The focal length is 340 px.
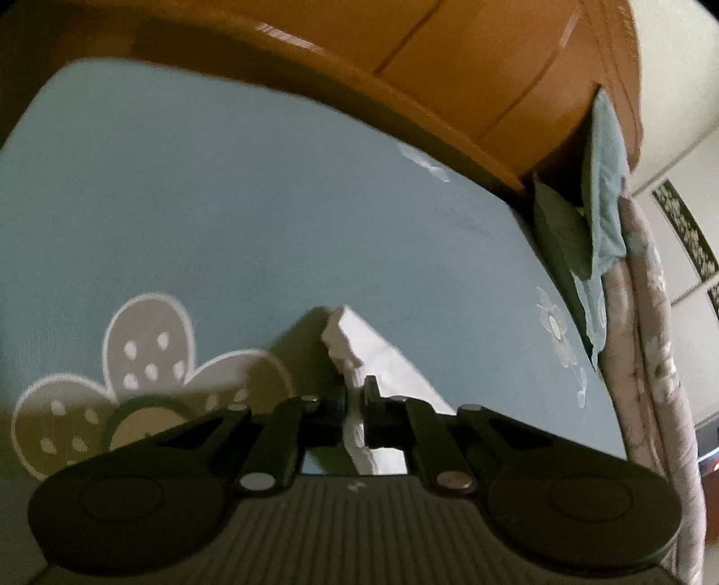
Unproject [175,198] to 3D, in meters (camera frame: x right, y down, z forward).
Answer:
(-0.109, -0.064, 0.174)

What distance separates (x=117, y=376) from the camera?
0.377 ft

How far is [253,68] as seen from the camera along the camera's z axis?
11.12 inches

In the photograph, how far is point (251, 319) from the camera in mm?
173

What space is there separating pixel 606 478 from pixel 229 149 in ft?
0.90

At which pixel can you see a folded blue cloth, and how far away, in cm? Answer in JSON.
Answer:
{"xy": [606, 179], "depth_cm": 56.3}

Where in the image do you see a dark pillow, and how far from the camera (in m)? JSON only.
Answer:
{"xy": [561, 224], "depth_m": 0.654}

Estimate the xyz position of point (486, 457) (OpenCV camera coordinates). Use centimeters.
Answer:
(3.2, 3.7, 7.1)

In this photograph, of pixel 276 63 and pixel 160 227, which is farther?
pixel 276 63

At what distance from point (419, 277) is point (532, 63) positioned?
0.45 meters

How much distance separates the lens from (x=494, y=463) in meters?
0.07

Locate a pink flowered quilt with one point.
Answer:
(647,338)

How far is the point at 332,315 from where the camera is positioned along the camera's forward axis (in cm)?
19.3

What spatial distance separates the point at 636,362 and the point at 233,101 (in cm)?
91.3

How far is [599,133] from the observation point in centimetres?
54.2

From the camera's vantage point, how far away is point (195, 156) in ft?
0.65

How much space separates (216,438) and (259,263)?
13.4cm

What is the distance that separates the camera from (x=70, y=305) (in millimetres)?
111

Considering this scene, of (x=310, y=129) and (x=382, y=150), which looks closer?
(x=310, y=129)

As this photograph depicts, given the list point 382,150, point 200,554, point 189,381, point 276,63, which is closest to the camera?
point 200,554

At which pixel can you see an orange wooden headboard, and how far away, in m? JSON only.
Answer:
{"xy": [449, 67], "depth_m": 0.367}
